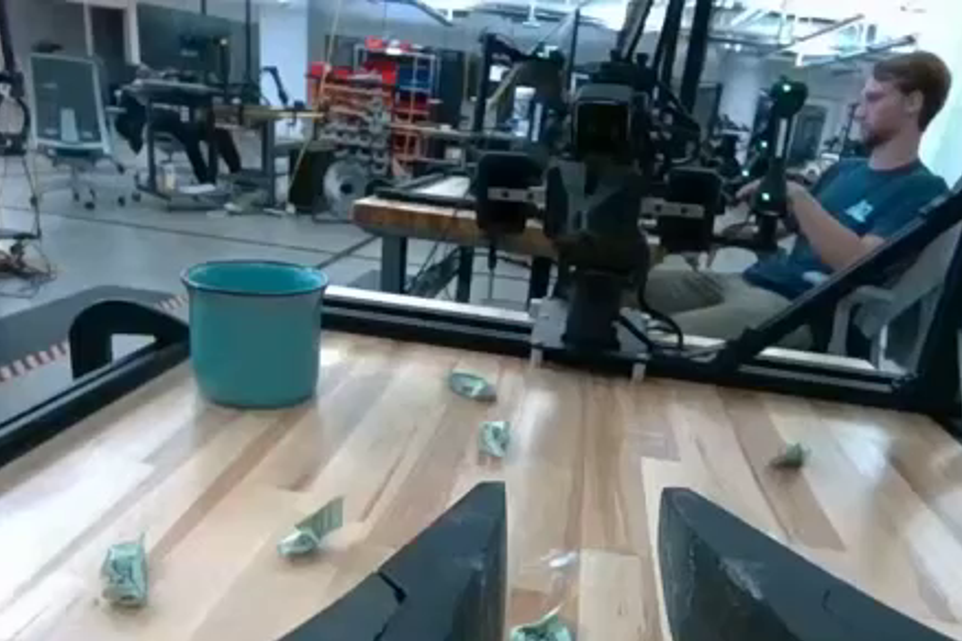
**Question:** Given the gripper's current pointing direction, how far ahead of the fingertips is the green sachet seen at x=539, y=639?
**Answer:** About 19.4 cm, forward only.

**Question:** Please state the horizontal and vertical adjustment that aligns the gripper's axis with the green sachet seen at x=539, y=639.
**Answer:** Go 0.5 cm to the left and 17.6 cm down.

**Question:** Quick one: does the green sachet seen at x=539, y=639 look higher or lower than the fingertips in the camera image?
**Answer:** The green sachet seen at x=539, y=639 is lower in the camera image.

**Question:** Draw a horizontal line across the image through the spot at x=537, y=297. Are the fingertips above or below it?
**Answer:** The fingertips appear below the spot at x=537, y=297 in the image.

